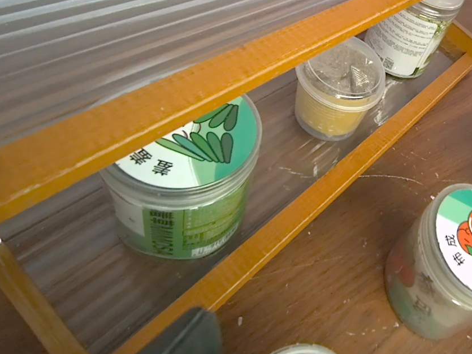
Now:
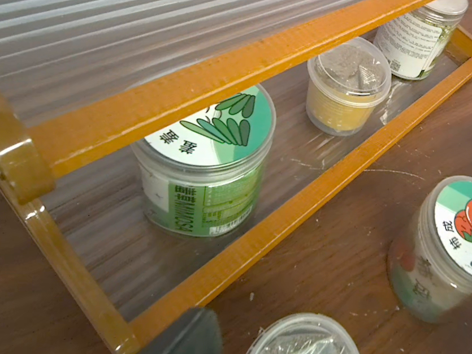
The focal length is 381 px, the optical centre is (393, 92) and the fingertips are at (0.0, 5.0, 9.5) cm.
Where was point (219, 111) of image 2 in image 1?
[198, 125]
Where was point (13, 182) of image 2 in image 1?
out of view
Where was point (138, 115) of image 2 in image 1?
[97, 142]
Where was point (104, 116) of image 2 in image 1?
[55, 145]
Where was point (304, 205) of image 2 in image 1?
[296, 218]
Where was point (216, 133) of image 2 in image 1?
[195, 149]
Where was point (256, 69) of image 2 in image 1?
[237, 80]
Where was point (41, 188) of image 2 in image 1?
out of view
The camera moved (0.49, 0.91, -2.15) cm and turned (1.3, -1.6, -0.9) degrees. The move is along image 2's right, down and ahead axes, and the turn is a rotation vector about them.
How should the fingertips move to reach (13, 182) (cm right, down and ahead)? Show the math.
Match in image 1: out of view, so can't triangulate
Depth by eye ≈ 12.6 cm
Right of the camera ≈ -12.6 cm
Down from the camera ≈ 2.8 cm
From the fingertips = (right, down, depth) - fingertips = (-12.6, 2.8, 12.6) - (0.0, 5.0, 9.5) = (-12.6, -2.2, 3.1) cm
Between the fingers? no
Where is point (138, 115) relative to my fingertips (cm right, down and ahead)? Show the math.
Match in image 1: (97, 142)
Lens distortion: small
With the camera's turn undone = (97, 142) rotated by (-1.3, 1.6, 0.9) degrees = (112, 145)
Shift in y = 145 - 115 = 30 px
Pixels from centre = 145 - 92 = 53 px
Depth = (focal length * move down - pixels from centre * move ahead) / shift = (381 * 0.91 - 53 * (-2.15)) / 30 = (346.71 - (-113.95)) / 30 = 460.66 / 30 = 15.4 cm
Right of the camera = (x - centre x) * depth / focal length = (138 - 393) * 15.4 / 381 = -10.3 cm
Down from the camera = (y - centre y) * depth / focal length = (115 - 92) * 15.4 / 381 = 0.9 cm
From the fingertips = (right, down, depth) - fingertips = (-10.3, 0.9, 15.4) - (0.0, 5.0, 9.5) = (-10.3, -4.1, 5.9) cm
Between the fingers? no
